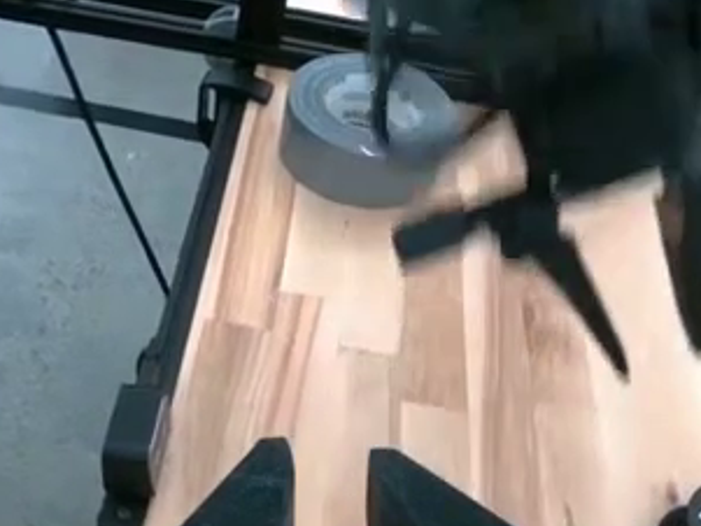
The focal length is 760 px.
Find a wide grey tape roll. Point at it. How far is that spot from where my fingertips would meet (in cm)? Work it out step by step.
Where the fingertips would meet: pixel (335, 475), depth ≈ 10.9 cm
Wide grey tape roll: pixel (334, 157), depth ≈ 56.3 cm
Ahead = object depth − fingertip depth = 56.3 − 10.9 = 45.4 cm
Right of the fingertips ≈ 4.3 cm
Down from the fingertips ≈ -16.0 cm
Straight-line distance = √(ahead² + right² + down²) = √(45.4² + 4.3² + (-16.0)²) = 48.3 cm
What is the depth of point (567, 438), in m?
0.478
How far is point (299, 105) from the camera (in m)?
0.577
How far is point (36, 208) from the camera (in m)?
1.620
